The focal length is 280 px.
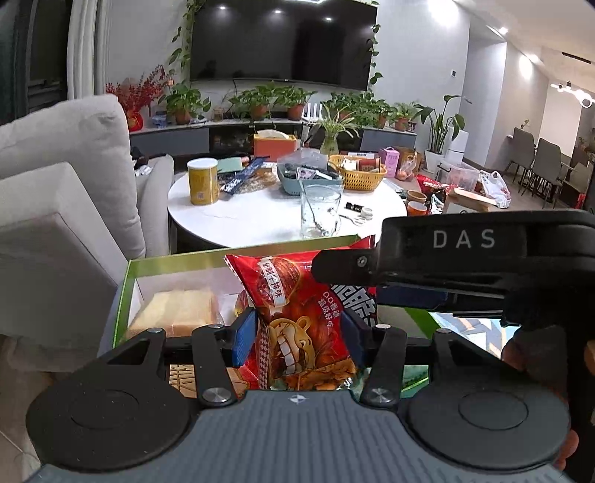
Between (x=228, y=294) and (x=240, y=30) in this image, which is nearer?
(x=228, y=294)

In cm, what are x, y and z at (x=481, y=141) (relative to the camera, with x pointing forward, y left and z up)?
(321.2, -271.1, 159.1)

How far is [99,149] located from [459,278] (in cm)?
40.3

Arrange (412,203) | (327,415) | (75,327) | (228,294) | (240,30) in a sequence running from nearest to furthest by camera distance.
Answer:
(327,415)
(228,294)
(75,327)
(412,203)
(240,30)

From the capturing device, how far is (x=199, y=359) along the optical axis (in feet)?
0.252

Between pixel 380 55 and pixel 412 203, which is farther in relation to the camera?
pixel 380 55

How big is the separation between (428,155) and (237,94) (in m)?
2.059

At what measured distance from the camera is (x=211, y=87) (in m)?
1.922

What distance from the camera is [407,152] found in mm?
2441

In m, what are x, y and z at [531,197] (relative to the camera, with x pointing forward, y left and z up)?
(2.914, -3.399, 0.756)

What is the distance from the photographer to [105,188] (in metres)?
0.327

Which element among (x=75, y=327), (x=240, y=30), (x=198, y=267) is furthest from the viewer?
(x=240, y=30)

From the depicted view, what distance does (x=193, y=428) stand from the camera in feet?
0.156

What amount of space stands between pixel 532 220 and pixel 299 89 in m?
2.437

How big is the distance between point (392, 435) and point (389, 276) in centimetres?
5.4

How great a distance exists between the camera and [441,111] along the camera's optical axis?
264.6 cm

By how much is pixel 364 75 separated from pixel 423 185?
1872 mm

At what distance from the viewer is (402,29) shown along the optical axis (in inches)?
79.13

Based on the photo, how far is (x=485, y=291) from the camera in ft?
0.269

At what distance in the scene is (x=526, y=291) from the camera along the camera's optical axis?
68 millimetres

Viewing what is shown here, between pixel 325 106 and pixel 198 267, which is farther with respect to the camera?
pixel 325 106

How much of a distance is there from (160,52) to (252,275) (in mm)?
2378

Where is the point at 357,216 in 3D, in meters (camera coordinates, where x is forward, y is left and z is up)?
(0.758, -0.168, 0.092)
